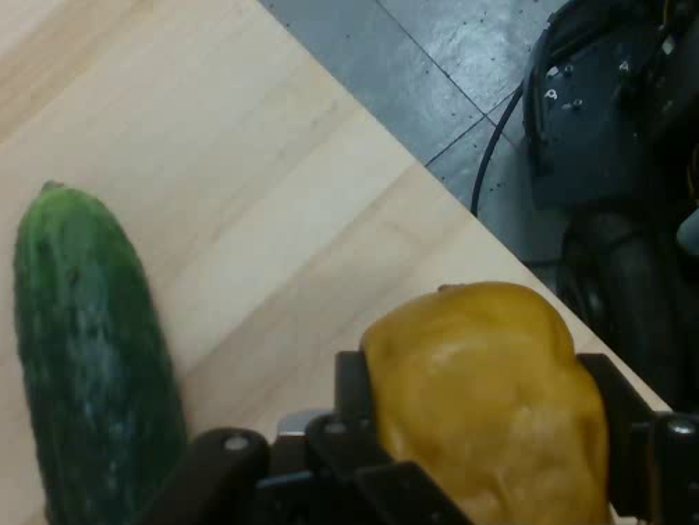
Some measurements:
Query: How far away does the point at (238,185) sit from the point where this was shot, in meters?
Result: 0.264 m
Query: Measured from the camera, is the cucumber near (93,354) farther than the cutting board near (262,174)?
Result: no
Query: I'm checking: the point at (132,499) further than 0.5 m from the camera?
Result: no
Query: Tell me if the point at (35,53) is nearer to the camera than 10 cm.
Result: no
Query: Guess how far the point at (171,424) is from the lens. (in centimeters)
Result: 23.2 cm
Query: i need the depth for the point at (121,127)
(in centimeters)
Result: 26.9 cm
